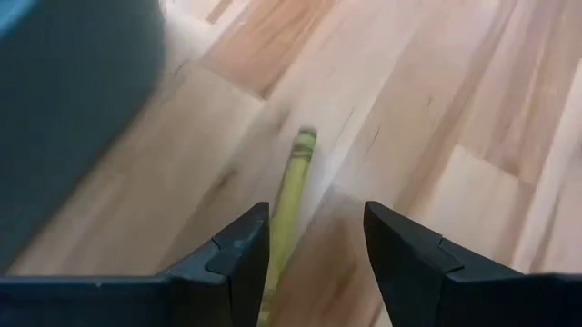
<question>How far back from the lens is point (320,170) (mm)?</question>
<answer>126</answer>
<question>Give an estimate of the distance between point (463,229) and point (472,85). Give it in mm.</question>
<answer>71</answer>
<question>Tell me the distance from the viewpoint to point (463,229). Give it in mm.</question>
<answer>127</answer>
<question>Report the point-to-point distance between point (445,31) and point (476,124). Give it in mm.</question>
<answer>52</answer>
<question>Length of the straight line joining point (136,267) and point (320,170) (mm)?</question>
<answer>81</answer>
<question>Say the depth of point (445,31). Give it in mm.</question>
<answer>151</answer>
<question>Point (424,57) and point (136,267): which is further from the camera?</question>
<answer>point (424,57)</answer>
